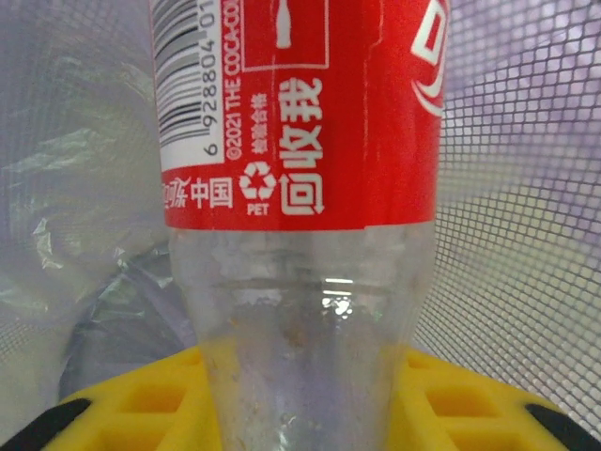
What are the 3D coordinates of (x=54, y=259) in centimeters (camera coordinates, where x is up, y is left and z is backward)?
(-2.0, 14.1, -21.0)

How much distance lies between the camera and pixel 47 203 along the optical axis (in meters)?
0.183

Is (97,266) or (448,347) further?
(448,347)

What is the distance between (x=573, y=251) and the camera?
0.379 meters

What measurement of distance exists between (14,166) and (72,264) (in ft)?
0.275

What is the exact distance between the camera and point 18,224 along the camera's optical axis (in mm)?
176

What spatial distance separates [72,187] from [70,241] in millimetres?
40

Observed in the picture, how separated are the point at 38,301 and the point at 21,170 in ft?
0.298

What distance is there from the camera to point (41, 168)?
0.551 feet

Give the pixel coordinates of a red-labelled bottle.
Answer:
(300, 188)

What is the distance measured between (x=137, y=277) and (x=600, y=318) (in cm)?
42.2

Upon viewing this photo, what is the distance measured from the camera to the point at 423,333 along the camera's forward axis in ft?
1.079

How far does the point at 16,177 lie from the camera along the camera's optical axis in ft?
0.524

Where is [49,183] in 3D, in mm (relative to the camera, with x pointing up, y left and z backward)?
(20, 121, -177)

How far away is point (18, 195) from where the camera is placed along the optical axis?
16.6 centimetres

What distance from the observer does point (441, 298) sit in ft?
1.135
